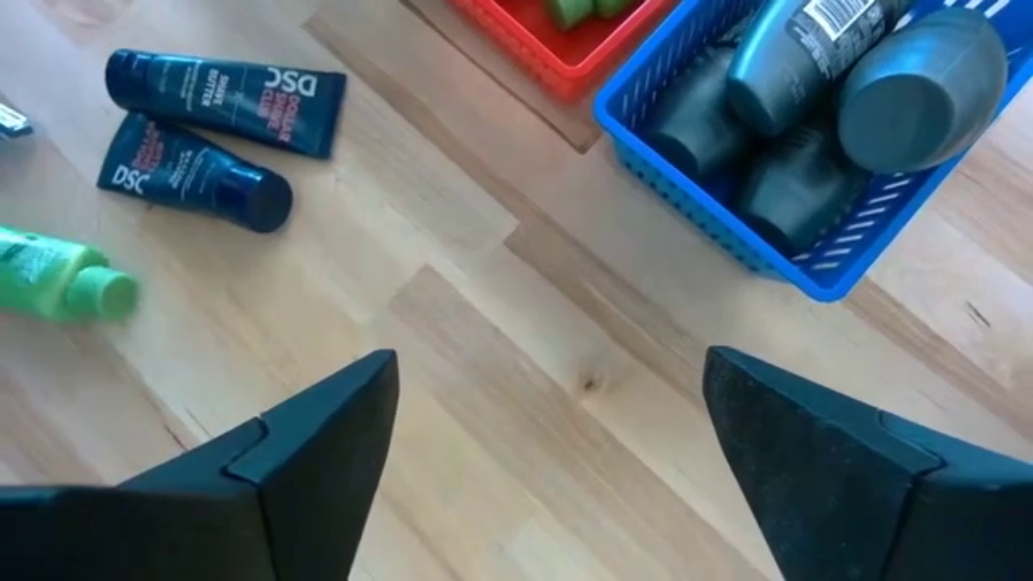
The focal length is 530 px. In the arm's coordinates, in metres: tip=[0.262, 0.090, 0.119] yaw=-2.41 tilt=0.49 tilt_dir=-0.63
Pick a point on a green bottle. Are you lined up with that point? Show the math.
Green bottle: pixel (62, 288)
Where the gripper would land: (570, 368)
Offset right in the picture ≈ -0.229 m
Offset up in the picture ≈ 0.036 m
Picture right, in the arm's axes = (cos(yaw), sin(yaw)) = (cos(-2.41), sin(-2.41)) = (-0.744, -0.668)
Picture up, in the arm's axes = (-sin(yaw), cos(yaw)) = (0.668, -0.744)
Move = offset right × picture right + offset up × picture up = -0.229 × (-0.744, -0.668) + 0.036 × (0.668, -0.744) = (0.194, 0.126) m
Goal = tip + move = (0.262, 0.090) + (0.194, 0.126) = (0.456, 0.216) m
Length of the move = √(0.194² + 0.126²) = 0.231 m
Lined up (within 0.02 m)? 0.231 ≥ 0.02, so no
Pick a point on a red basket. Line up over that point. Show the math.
Red basket: pixel (533, 41)
Where the gripper would land: (570, 368)
Offset right in the picture ≈ -0.012 m
Offset up in the picture ≈ 0.125 m
Picture right, in the arm's axes = (cos(yaw), sin(yaw)) = (cos(-2.41), sin(-2.41)) = (-0.744, -0.668)
Picture up, in the arm's axes = (-sin(yaw), cos(yaw)) = (0.668, -0.744)
Move = offset right × picture right + offset up × picture up = -0.012 × (-0.744, -0.668) + 0.125 × (0.668, -0.744) = (0.092, -0.085) m
Goal = tip + move = (0.262, 0.090) + (0.092, -0.085) = (0.354, 0.005) m
Length of the move = √(0.092² + (-0.085)²) = 0.125 m
Lined up before moving (within 0.02 m)? 0.125 ≥ 0.02, so no
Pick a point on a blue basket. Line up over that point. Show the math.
Blue basket: pixel (823, 271)
Where the gripper would land: (570, 368)
Offset right in the picture ≈ 0.095 m
Offset up in the picture ≈ 0.037 m
Picture right, in the arm's axes = (cos(yaw), sin(yaw)) = (cos(-2.41), sin(-2.41)) = (-0.744, -0.668)
Picture up, in the arm's axes = (-sin(yaw), cos(yaw)) = (0.668, -0.744)
Move = offset right × picture right + offset up × picture up = 0.095 × (-0.744, -0.668) + 0.037 × (0.668, -0.744) = (-0.046, -0.091) m
Goal = tip + move = (0.262, 0.090) + (-0.046, -0.091) = (0.216, -0.001) m
Length of the move = √((-0.046)² + (-0.091)²) = 0.102 m
Lined up before moving (within 0.02 m)? 0.102 ≥ 0.02, so no
